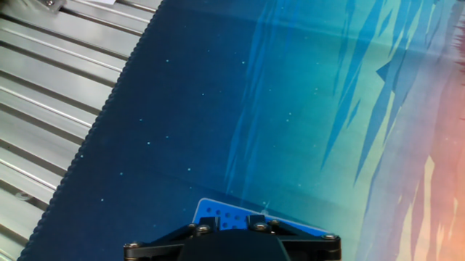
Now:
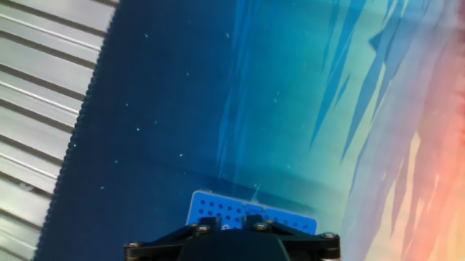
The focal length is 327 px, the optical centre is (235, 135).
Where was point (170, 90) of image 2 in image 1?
[184, 108]
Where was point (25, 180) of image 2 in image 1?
[23, 189]
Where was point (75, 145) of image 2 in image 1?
[82, 156]
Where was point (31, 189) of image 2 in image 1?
[28, 199]
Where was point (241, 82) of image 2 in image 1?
[254, 103]
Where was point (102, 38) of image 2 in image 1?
[125, 61]
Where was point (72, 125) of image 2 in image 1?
[82, 137]
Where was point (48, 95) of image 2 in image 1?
[64, 108]
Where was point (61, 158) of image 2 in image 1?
[65, 168]
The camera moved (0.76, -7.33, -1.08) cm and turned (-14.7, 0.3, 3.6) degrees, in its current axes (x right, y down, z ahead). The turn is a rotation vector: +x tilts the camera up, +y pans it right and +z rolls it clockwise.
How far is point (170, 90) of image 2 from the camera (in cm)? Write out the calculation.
Match in image 1: (184, 108)
Lens distortion: small
Without the rotation = (184, 108) rotated by (14.7, -0.3, -3.6) degrees = (175, 23)
Shift in y = 23 - 90 = -67 px
Pixels from centre = 23 - 135 = -112 px
Depth = (focal length * move down - pixels from centre * move ahead) / shift = (327 * (-7.33) - (-112) * (-1.08)) / (-67) = (-2396.91 - 120.96) / (-67) = -2517.87 / (-67) = 37.6 cm
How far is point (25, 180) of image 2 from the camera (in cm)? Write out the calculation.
Match in image 1: (23, 189)
Lens distortion: small
Without the rotation = (23, 189) rotated by (14.7, -0.3, -3.6) degrees = (25, 118)
Shift in y = 118 - 180 = -62 px
Pixels from centre = 118 - 135 = -17 px
Depth = (focal length * move down - pixels from centre * move ahead) / shift = (327 * (-7.33) - (-17) * (-1.08)) / (-62) = (-2396.91 - 18.36) / (-62) = -2415.27 / (-62) = 39.0 cm
